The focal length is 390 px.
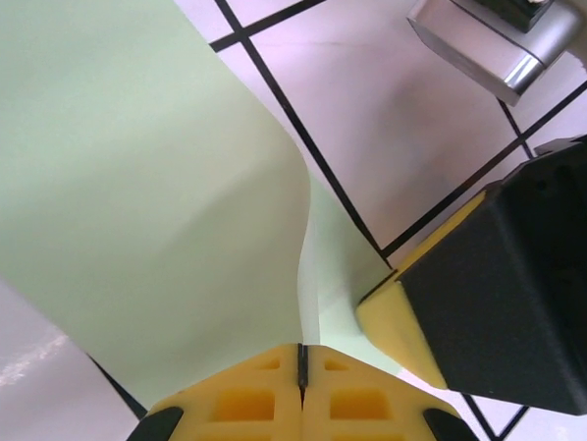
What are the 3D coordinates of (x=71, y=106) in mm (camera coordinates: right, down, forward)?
(-70, -36, 122)

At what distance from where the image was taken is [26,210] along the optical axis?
0.115 meters

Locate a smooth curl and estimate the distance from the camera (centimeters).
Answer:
[133,183], 12.6 centimeters

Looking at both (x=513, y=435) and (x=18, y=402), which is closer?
(x=18, y=402)

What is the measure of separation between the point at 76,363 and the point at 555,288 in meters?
0.136

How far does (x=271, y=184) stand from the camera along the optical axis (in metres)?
0.142

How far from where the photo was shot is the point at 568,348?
9.3cm

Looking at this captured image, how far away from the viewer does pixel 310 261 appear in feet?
0.476

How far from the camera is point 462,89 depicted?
17.8 cm

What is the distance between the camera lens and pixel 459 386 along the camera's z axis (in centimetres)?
11.0

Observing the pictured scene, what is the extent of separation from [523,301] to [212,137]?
0.350 ft

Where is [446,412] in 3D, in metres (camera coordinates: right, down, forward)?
(0.024, 0.030, 0.061)

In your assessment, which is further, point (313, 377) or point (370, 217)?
point (370, 217)

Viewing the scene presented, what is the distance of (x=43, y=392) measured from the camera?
113 millimetres

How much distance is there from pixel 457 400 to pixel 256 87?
15.2 cm

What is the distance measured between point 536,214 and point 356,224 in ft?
0.221

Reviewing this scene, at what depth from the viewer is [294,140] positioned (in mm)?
147

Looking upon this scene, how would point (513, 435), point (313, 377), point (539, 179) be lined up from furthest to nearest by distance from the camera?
1. point (513, 435)
2. point (539, 179)
3. point (313, 377)
